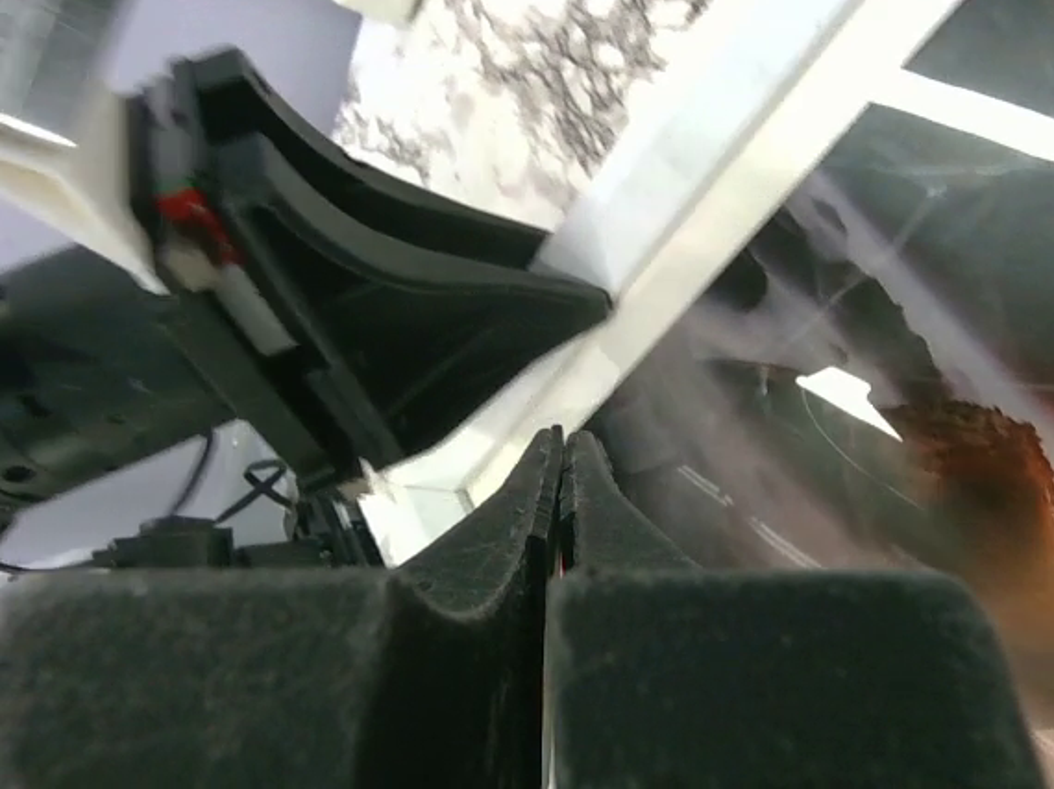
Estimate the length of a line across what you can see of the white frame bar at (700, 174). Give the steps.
Actual size ~ 4.7 cm
Edge pixels: (639, 120), (757, 226)
Size in pixels = sqrt((757 - 639)**2 + (226 - 120)**2) = 159 px
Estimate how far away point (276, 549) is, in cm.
49.8
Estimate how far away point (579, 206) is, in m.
0.23
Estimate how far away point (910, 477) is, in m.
0.20
